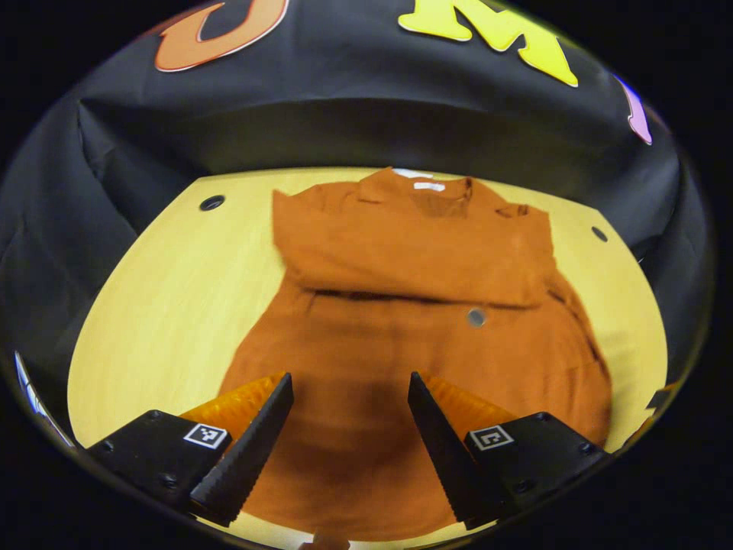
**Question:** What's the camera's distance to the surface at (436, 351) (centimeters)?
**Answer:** 18.9 cm

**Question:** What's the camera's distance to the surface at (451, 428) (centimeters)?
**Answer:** 7.8 cm

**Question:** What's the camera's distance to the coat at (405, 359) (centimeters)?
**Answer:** 18.6 cm

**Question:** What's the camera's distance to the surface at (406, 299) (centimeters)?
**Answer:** 22.6 cm

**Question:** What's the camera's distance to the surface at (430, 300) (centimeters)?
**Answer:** 22.4 cm

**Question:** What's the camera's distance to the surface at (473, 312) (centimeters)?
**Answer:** 21.5 cm

